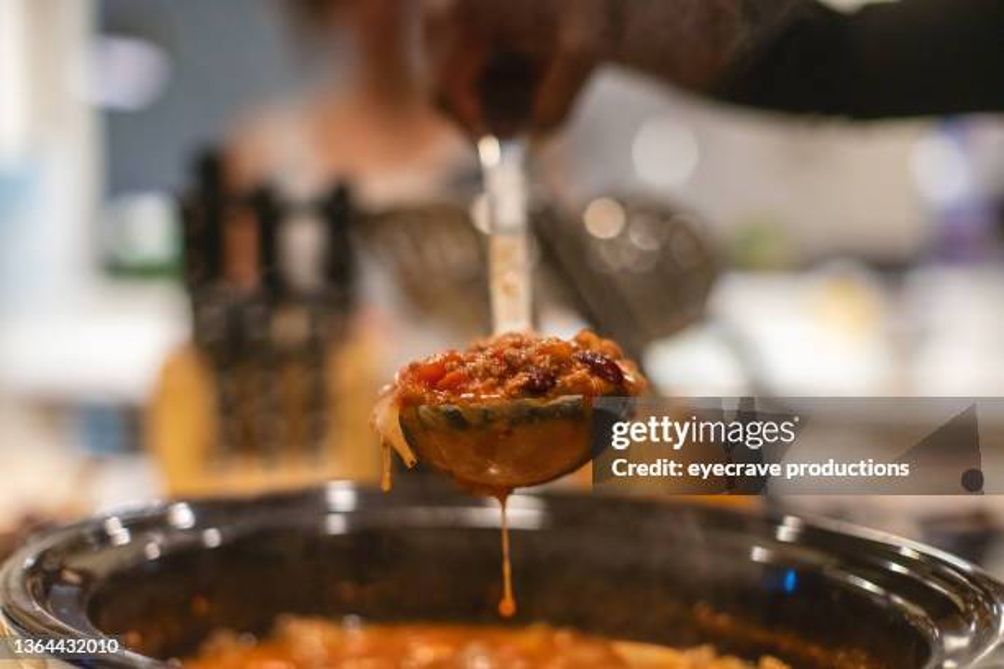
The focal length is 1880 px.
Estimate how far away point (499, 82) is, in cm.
79.1
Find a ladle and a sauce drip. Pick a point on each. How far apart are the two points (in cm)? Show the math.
Ladle: at (502, 423), depth ≈ 68.1 cm
Sauce drip: at (506, 566), depth ≈ 81.6 cm
Gap across the image ≈ 6.8 cm
Depth gap = 81.6 - 68.1 = 13.5 cm
Straight-line distance = √(gap across the image² + depth gap²) = √(6.8² + 13.5²) = 15.1 cm
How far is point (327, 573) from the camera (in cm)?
89.1
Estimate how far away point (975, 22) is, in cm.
95.2
